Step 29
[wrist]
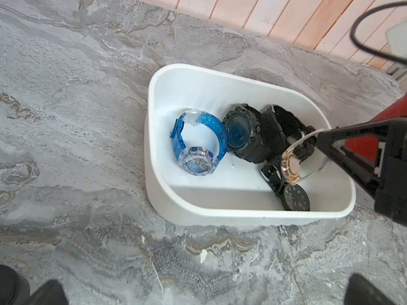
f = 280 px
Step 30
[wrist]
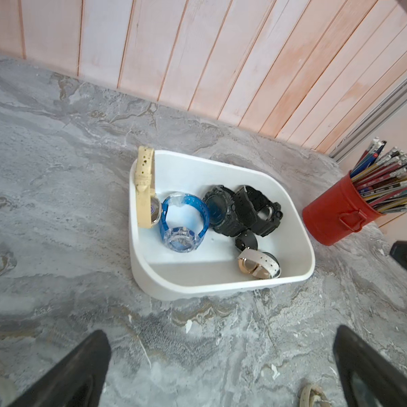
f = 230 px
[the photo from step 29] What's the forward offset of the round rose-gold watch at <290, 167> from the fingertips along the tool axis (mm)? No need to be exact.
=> 215 millimeters or so.
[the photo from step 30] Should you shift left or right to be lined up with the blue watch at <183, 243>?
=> Left, judging by the image.
